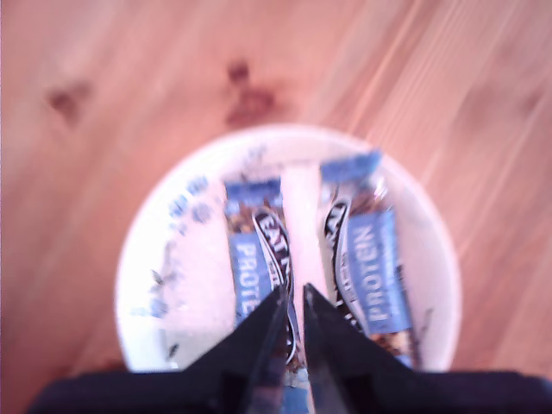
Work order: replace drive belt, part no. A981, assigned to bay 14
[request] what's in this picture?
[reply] A wrist-camera view looking down at a white dish with a blue pattern, holding two blue and dark wrapped bars labelled PROTEIN and a pale strip between them, on a wooden surface.
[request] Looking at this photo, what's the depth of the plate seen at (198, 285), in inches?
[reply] 9.9
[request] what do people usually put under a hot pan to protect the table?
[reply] A trivet
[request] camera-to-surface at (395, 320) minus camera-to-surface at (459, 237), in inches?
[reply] -1.9
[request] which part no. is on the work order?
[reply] The part number is A981.
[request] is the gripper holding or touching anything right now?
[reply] The dark, blurry jaws are in front of the lower part of the dish, but it's not clear whether they're touching anything.
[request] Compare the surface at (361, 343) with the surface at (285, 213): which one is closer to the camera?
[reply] surface at (361, 343)
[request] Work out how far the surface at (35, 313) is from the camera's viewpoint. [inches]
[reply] 10.3
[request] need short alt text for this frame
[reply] Two wrapped protein bars on a white dish
